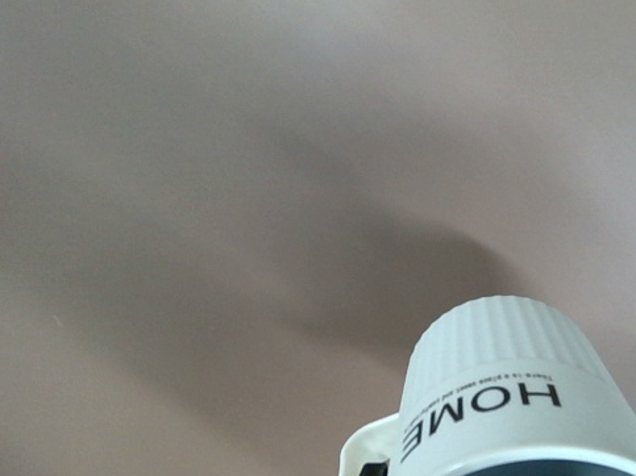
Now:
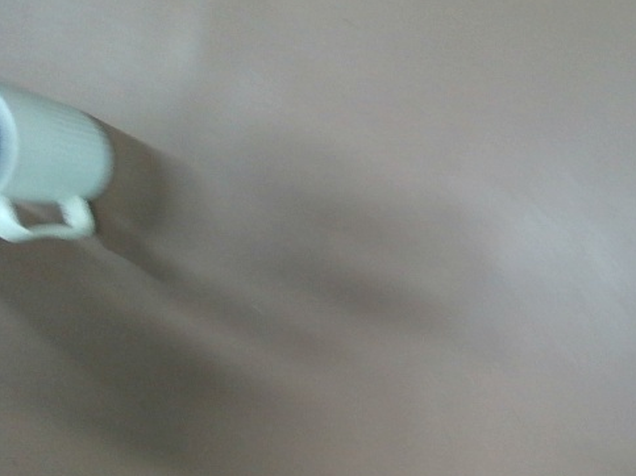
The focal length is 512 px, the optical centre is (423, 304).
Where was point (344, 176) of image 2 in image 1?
out of view
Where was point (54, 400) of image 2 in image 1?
[204, 400]
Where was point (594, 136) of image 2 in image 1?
out of view
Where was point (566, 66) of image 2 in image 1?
out of view
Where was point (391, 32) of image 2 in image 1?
out of view
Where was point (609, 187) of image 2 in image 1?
out of view
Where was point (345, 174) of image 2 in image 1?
out of view
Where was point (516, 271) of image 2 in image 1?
out of view
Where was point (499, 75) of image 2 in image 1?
out of view
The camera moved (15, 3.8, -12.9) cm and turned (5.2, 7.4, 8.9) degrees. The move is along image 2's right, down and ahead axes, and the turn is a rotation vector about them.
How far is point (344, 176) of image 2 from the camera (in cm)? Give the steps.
Match in image 1: out of view, so can't triangulate
Estimated depth: about 40.4 cm
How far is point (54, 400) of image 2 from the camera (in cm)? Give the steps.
Match in image 1: (204, 400)
Lens distortion: small
Corrected for the turn = (204, 400) rotated by (-5.2, -7.4, -8.9) degrees = (137, 499)
Parallax in y = 499 - 400 = 99 px
Pixels from centre = 499 - 304 = 195 px
Depth = (focal length * move down - pixels from centre * move ahead) / parallax = (512 * 3.8 - 195 * (-12.9)) / 99 = (1945.6 - (-2515.5)) / 99 = 4461.1 / 99 = 45.1 cm
